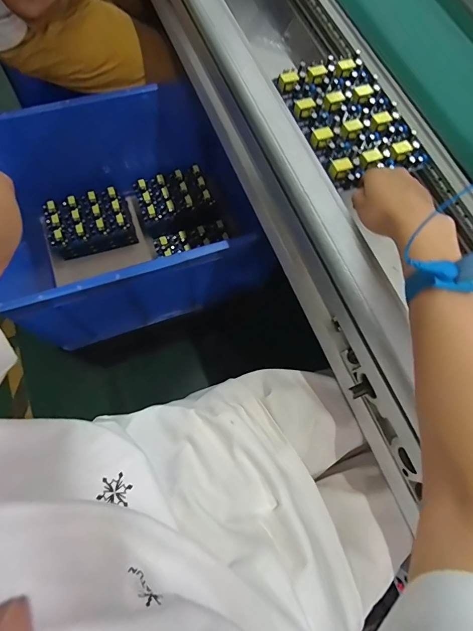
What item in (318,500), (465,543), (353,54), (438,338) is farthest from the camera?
(353,54)

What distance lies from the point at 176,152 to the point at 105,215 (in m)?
0.261

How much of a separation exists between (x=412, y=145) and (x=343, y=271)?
198 mm

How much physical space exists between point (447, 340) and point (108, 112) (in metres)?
0.795

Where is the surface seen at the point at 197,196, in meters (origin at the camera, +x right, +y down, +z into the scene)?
(-0.102, -0.308, 0.887)

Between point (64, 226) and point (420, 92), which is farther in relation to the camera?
point (420, 92)

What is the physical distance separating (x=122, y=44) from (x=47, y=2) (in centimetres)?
17.1

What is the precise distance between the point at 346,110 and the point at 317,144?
67 millimetres

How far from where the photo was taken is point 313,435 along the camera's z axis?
44.4cm

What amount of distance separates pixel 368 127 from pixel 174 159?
645 mm

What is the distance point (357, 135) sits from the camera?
41.8 centimetres

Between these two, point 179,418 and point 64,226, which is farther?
point 64,226

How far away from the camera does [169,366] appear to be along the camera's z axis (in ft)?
3.699

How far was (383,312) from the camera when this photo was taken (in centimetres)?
33.7

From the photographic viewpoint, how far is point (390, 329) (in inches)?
12.97

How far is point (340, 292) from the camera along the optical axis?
369 millimetres

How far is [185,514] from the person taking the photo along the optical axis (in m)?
0.337

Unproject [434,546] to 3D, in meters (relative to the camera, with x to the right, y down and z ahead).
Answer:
(0.115, 0.134, 0.200)

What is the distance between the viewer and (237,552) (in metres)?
0.327

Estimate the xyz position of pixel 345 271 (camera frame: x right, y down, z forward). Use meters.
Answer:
(0.114, -0.046, 0.359)

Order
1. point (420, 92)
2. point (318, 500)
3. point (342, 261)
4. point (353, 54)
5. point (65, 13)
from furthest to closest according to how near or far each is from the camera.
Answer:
point (420, 92), point (65, 13), point (353, 54), point (318, 500), point (342, 261)

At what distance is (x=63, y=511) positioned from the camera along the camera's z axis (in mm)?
217

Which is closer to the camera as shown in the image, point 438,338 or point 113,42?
point 438,338
